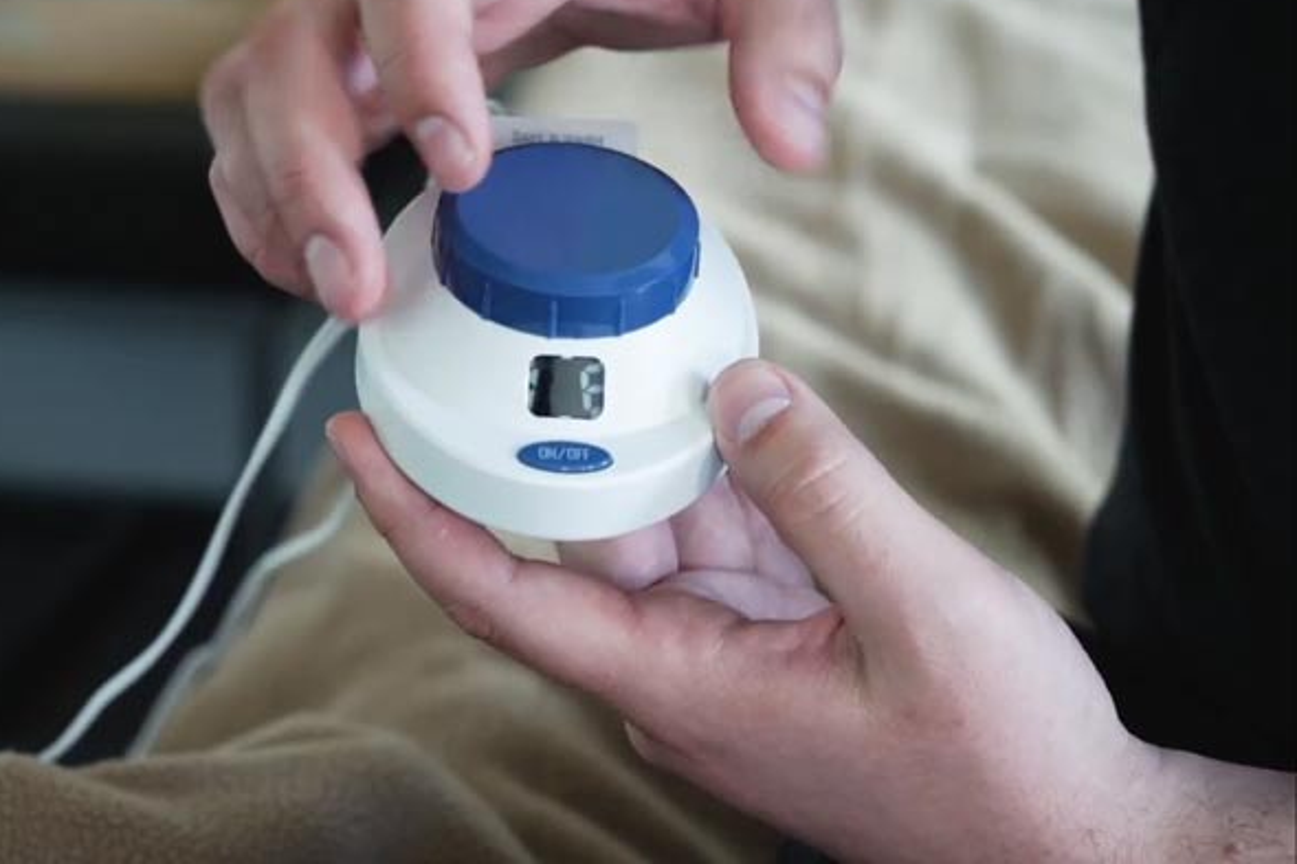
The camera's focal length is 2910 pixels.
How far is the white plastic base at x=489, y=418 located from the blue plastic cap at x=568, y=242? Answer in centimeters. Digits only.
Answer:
4.7
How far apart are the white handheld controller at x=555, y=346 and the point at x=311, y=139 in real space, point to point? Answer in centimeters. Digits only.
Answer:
8.9
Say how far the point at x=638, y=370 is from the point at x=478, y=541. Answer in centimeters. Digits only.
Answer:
5.7
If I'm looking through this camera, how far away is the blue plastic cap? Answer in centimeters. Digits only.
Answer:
67.8
